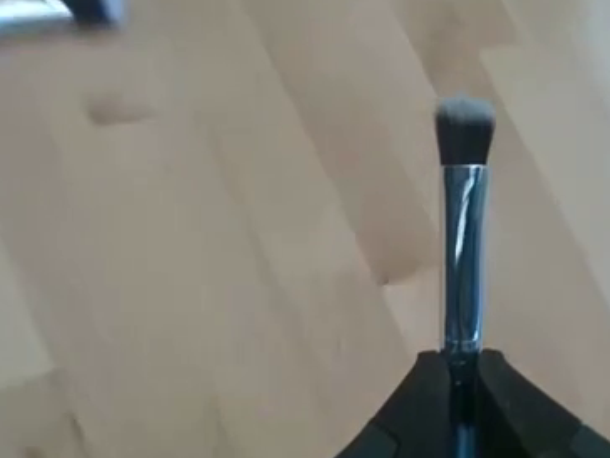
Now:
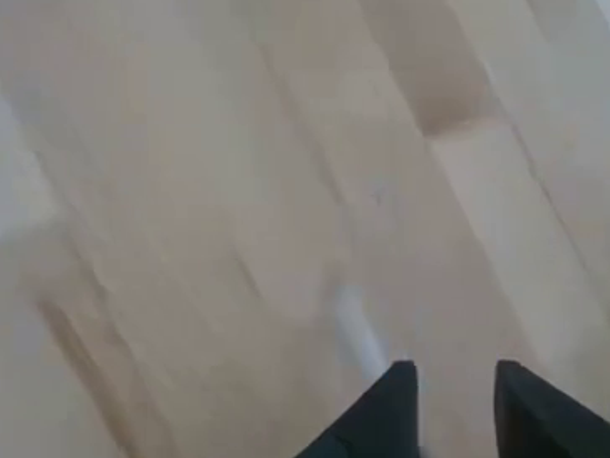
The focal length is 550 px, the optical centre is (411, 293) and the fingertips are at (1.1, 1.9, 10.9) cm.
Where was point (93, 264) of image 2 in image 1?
[76, 413]
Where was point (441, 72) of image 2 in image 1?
[395, 229]
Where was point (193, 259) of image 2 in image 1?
[168, 404]
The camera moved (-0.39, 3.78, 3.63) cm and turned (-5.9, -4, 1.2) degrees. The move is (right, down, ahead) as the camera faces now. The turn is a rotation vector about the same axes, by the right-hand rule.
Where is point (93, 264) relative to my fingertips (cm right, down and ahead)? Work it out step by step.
Same point in image 1: (76, 413)
Lens distortion: small
With the camera's turn undone = (76, 413) rotated by (5.9, 4, -1.2) degrees = (134, 358)
Parallax in y = 358 − 264 = 94 px
Pixels from centre = 358 − 293 = 65 px
Depth = (focal length × move down − pixels from centre × move ahead) / parallax = (550 × 3.78 − 65 × 3.63) / 94 = (2079 − 235.95) / 94 = 1843.05 / 94 = 19.6 cm
Right of the camera ≈ -11.5 cm
Down from the camera ≈ -1.1 cm
Offset = (right, down, depth) − fingertips = (-11.5, -1.1, 19.6) − (1.1, 1.9, 10.9) = (-12.6, -3.0, 8.7) cm
Between the fingers? no
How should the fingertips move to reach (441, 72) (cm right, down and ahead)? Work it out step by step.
Same point in image 1: (395, 229)
Lens distortion: small
With the camera's turn undone = (395, 229) rotated by (5.9, 4, -1.2) degrees = (432, 171)
Parallax in y = 171 − 72 = 99 px
Pixels from centre = 171 − 293 = -122 px
Depth = (focal length × move down − pixels from centre × move ahead) / parallax = (550 × 3.78 − (-122) × 3.63) / 99 = (2079 − (-442.86)) / 99 = 2521.86 / 99 = 25.5 cm
Right of the camera = (x − centre x) × depth / focal length = (441 − 411) × 25.5 / 550 = 1.4 cm
Down from the camera = (y − centre y) × depth / focal length = (72 − 293) × 25.5 / 550 = -10.2 cm
Offset = (right, down, depth) − fingertips = (1.4, -10.2, 25.5) − (1.1, 1.9, 10.9) = (0.3, -12.1, 14.6) cm
Between the fingers? no
